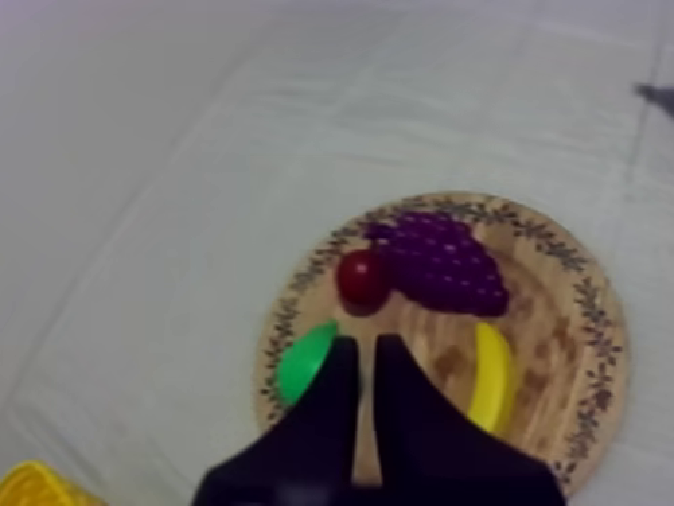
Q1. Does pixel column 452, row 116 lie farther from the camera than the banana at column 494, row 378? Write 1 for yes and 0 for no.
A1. 1

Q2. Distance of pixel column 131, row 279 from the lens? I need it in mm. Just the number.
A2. 611

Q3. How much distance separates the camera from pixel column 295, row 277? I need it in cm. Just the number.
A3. 51.9

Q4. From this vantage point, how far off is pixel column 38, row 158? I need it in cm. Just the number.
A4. 54.9

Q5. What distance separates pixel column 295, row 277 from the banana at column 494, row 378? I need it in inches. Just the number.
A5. 8.9

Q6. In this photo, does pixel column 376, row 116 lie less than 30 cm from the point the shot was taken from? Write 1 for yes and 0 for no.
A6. 0

